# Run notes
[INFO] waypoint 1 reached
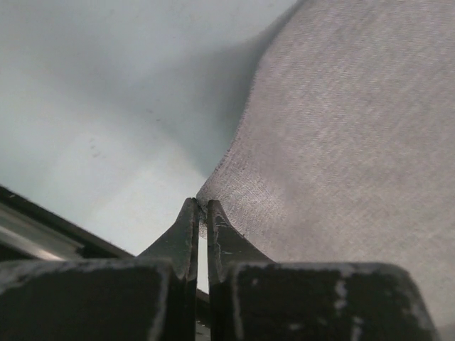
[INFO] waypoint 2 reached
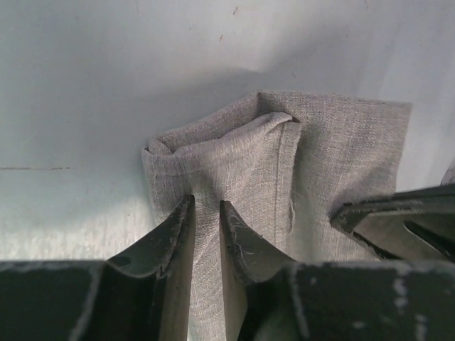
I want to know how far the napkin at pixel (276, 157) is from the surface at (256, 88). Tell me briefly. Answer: roughly 4.1 cm
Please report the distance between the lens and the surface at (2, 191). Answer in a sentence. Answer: That's 10.8 cm.
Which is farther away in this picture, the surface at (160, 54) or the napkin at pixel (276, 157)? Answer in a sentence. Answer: That's the napkin at pixel (276, 157).
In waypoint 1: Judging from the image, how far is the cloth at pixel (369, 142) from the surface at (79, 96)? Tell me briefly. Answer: Around 18.9 cm.
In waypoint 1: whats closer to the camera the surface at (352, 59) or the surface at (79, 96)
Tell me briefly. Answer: The surface at (79, 96).
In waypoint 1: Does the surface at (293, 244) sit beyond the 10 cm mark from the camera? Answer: yes
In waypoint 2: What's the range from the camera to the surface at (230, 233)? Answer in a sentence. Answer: The surface at (230, 233) sits about 10.0 cm away.
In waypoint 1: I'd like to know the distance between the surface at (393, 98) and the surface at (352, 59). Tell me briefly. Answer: Roughly 4.6 cm.
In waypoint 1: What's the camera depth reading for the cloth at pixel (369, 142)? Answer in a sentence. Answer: I'd say 22.0 cm.
